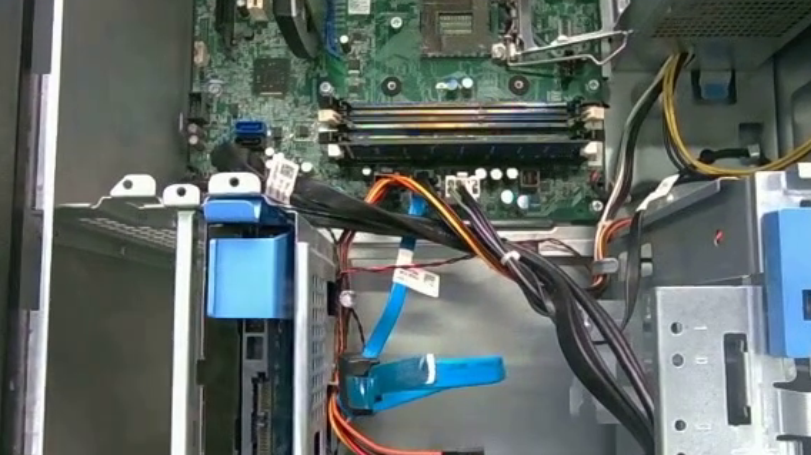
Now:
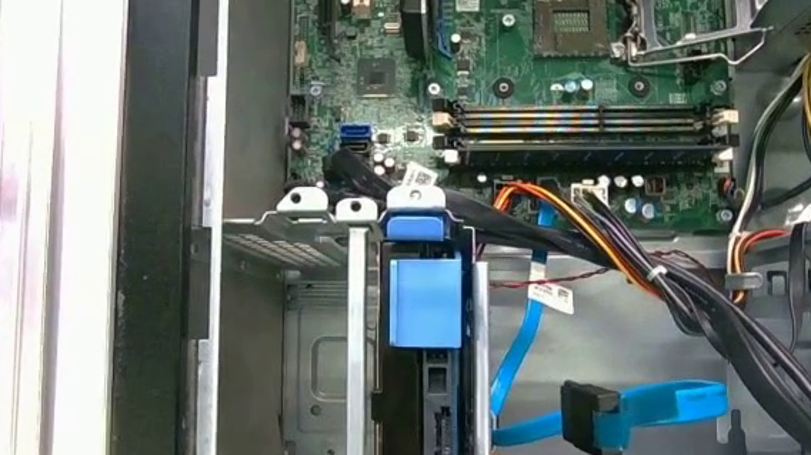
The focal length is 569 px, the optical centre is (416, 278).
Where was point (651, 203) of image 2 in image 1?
[528, 194]
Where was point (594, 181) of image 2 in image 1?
[469, 174]
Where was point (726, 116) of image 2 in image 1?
[592, 112]
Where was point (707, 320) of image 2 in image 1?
[550, 299]
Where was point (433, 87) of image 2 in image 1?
[324, 86]
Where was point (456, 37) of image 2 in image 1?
[344, 39]
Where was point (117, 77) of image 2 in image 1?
hidden
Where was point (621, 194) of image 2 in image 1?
[500, 186]
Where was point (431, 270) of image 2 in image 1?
[246, 248]
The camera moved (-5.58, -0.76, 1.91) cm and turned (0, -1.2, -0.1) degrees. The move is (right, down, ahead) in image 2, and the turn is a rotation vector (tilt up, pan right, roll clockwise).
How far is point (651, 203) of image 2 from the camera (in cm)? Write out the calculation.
Same point in image 1: (528, 194)
Lens distortion: small
Without the rotation = (528, 194) rotated by (0, 1.2, 0.1) degrees = (541, 194)
Shift in x = 541 - 651 = -110 px
Pixels from centre = 541 - 416 = 125 px
Depth = (focal length * move right - pixels from centre * move ahead) / shift = (569 * (-5.58) - 125 * 1.91) / (-110) = (-3175.02 - 238.75) / (-110) = -3413.77 / (-110) = 31.0 cm
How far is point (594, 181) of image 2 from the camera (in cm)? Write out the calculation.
Same point in image 1: (469, 174)
Lens distortion: small
Without the rotation = (469, 174) rotated by (0, 1.2, 0.1) degrees = (481, 174)
Shift in x = 481 - 594 = -113 px
Pixels from centre = 481 - 416 = 65 px
Depth = (focal length * move right - pixels from centre * move ahead) / shift = (569 * (-5.58) - 65 * 1.91) / (-113) = (-3175.02 - 124.15) / (-113) = -3299.17 / (-113) = 29.2 cm
